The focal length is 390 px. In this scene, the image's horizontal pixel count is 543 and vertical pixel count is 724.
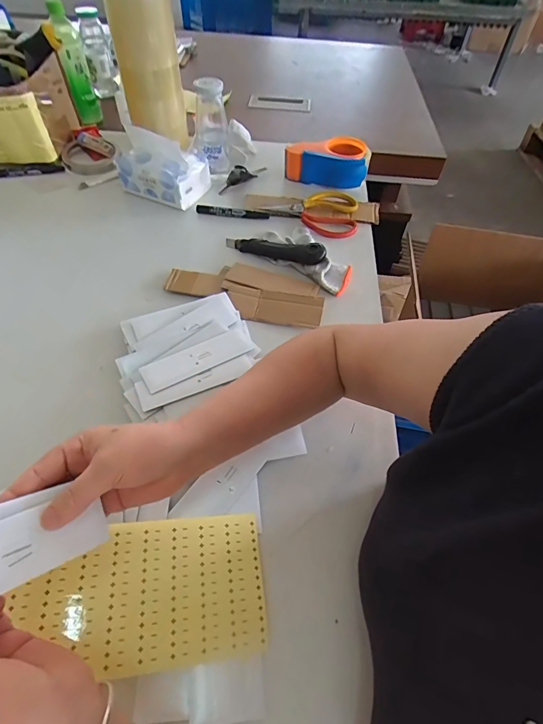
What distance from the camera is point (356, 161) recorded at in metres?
0.71

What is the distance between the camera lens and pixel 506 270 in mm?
856

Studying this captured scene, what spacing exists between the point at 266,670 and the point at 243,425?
0.20 metres

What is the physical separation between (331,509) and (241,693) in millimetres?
171

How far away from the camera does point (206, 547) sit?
14.44 inches

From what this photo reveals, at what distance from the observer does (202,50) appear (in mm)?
1166

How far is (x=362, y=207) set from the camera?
70.7 cm

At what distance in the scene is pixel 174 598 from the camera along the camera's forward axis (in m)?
0.34

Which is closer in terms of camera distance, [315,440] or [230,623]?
[230,623]

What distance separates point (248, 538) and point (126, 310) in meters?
0.36

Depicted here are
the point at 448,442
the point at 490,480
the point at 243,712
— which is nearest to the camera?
the point at 490,480

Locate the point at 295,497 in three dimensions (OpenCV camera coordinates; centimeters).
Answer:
(2.6, 14.3, 41.5)

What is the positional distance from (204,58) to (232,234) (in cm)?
87.1

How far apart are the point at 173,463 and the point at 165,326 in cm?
26.6

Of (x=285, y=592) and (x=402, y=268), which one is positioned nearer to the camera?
(x=285, y=592)

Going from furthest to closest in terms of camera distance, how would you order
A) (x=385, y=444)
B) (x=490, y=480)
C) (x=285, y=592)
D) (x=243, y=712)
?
(x=385, y=444) → (x=285, y=592) → (x=243, y=712) → (x=490, y=480)

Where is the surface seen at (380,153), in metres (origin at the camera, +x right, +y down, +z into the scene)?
(0.237, -0.455, 0.855)

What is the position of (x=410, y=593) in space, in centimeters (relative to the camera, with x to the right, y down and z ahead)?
(9.0, 15.1, 25.5)

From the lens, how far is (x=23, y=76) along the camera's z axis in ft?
2.31

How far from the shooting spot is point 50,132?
0.74m

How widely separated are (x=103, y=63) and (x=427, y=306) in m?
0.95

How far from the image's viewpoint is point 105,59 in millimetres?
915
